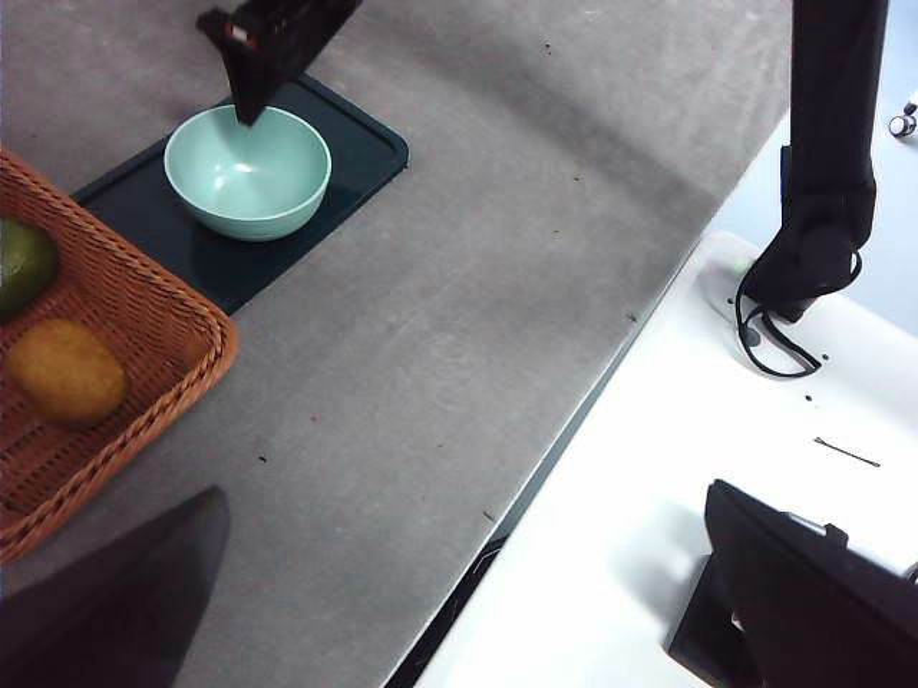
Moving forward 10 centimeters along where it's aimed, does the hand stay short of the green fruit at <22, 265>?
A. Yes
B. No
A
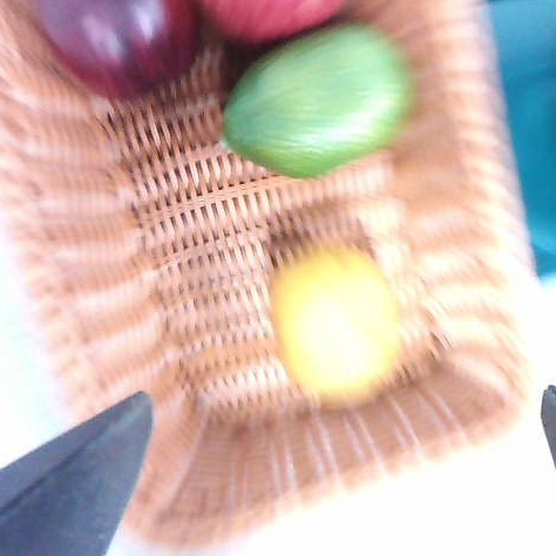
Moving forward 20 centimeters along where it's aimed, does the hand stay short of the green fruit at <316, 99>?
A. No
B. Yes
A
